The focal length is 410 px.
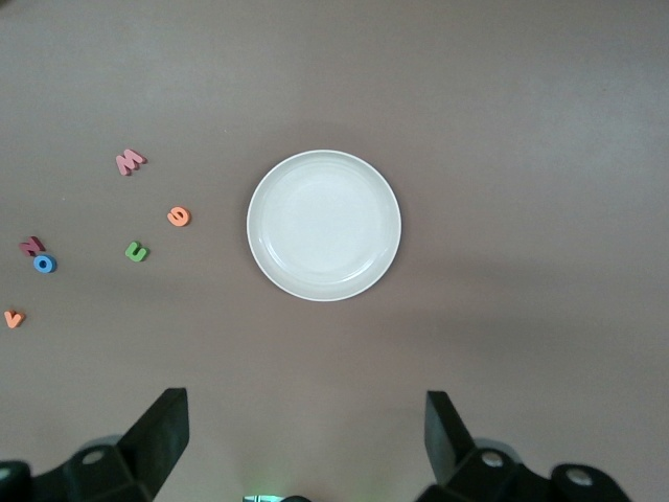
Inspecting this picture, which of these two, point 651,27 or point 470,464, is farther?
point 651,27

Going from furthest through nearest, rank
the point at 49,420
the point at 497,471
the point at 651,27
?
1. the point at 49,420
2. the point at 651,27
3. the point at 497,471

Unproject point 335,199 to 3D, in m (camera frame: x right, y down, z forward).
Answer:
(-0.003, -0.070, 0.530)

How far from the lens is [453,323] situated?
22.72 inches

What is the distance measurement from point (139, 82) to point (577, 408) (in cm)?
76.7

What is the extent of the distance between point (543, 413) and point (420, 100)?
0.492 m

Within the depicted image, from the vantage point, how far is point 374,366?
595 millimetres

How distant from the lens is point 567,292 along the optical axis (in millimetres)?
564

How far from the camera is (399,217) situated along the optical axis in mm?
519

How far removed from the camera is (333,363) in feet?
1.952

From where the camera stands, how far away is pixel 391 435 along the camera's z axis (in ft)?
2.042

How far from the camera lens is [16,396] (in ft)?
2.021

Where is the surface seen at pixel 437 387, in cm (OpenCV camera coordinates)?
(14.9, 20.1, 60.1)

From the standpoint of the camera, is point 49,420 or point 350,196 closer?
point 350,196

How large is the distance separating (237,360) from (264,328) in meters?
0.066

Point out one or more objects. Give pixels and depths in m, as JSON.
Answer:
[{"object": "beige plate", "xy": [324, 226], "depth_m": 0.539}]

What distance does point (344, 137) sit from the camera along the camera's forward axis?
1.703 ft

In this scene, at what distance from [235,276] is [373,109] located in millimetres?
291
